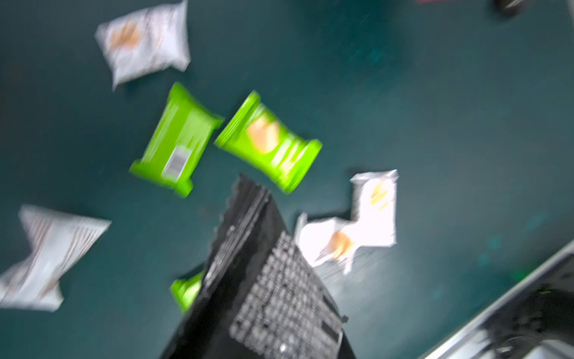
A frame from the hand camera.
- Going by depth from the camera, is point (387,347) the nearer one relative to point (99,339)? (Y/N)
- N
- If I'm looking through this camera, how far away is point (431,46)? Tell me briefly.
- The camera is 31.8 cm from point (431,46).
- How far apart are point (387,347) and point (364,84) in real space, point to point? Tell me briefly.
- Roughly 28.8 cm in a straight line.
- Please report the distance between the lens and point (523,75). Tell me briefly.
- About 35.1 cm from the camera.
